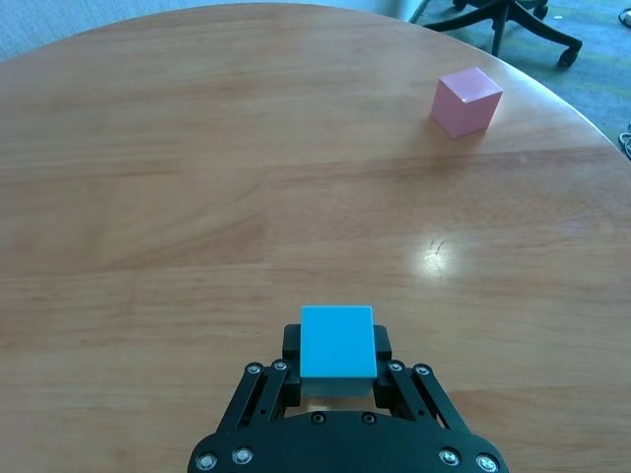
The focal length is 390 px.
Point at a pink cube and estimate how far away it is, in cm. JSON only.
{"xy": [467, 96], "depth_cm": 24.9}
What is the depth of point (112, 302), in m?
0.216
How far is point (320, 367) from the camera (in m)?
0.141
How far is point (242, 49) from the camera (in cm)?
34.7
